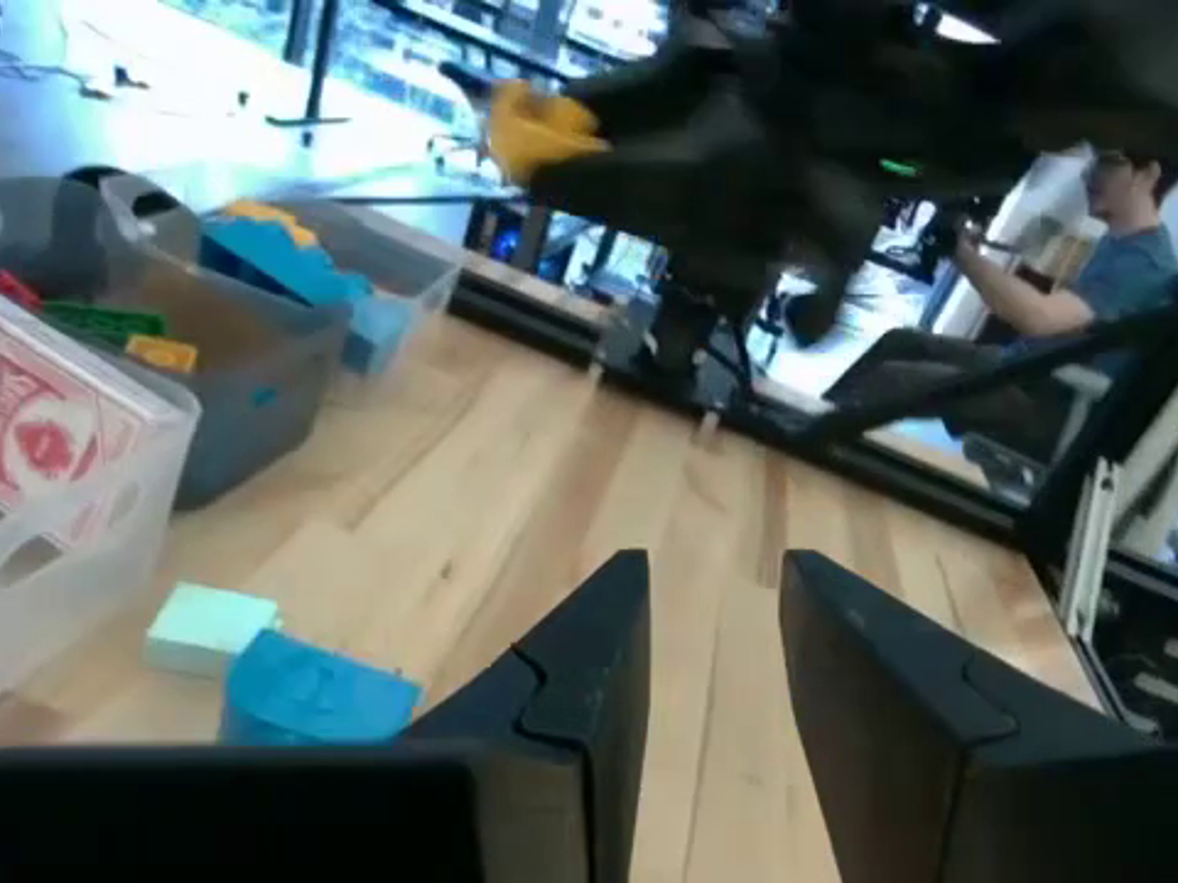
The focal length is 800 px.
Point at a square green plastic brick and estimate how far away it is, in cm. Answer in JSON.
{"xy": [209, 624], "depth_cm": 30.7}
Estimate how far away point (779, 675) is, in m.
0.43
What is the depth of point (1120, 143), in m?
0.25
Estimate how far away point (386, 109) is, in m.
4.58
